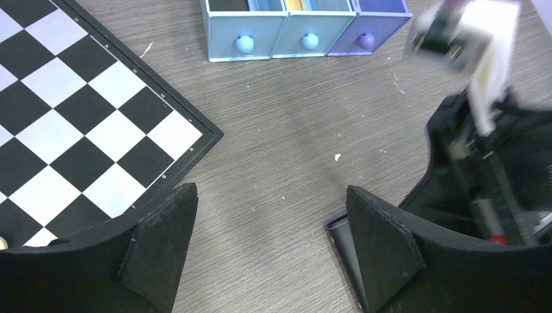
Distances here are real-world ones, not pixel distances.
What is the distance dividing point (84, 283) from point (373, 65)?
15.46 inches

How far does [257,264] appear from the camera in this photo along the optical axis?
27.8 centimetres

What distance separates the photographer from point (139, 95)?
26.5 centimetres

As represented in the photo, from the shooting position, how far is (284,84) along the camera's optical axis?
1.097ft

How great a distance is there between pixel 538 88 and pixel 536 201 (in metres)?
0.46

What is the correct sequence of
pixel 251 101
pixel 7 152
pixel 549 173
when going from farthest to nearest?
pixel 251 101, pixel 7 152, pixel 549 173

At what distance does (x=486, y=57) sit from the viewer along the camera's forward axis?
14.2 centimetres

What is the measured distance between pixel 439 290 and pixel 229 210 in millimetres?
234

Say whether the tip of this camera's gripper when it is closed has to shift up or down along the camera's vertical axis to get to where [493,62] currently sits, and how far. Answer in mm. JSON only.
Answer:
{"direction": "up", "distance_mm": 67}

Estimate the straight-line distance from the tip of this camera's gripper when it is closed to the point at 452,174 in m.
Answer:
0.12

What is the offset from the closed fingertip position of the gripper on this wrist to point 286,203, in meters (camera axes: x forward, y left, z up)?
(0.152, -0.014, -0.031)

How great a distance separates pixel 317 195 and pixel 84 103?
0.802 feet

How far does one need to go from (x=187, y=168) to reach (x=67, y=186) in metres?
0.10

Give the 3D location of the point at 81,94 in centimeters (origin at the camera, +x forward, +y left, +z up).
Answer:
(25.0, 17.5, 5.7)

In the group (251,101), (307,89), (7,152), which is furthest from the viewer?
(307,89)

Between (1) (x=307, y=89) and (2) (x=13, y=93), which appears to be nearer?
(2) (x=13, y=93)

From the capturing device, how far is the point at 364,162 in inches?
13.35

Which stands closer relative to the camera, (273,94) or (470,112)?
(470,112)

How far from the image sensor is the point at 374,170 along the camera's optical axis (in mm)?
341

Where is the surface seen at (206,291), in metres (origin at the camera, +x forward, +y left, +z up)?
(0.260, 0.065, -0.125)

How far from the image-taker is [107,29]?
0.27 meters

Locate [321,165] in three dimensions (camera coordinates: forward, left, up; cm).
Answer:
(32.3, -5.3, -1.0)

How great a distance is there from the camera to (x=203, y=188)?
0.923ft

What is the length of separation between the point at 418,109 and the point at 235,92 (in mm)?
250

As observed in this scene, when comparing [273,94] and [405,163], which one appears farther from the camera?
[405,163]

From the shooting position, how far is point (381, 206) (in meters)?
0.11

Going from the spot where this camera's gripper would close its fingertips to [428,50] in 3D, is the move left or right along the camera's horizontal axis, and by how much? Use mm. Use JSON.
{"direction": "right", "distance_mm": 87}
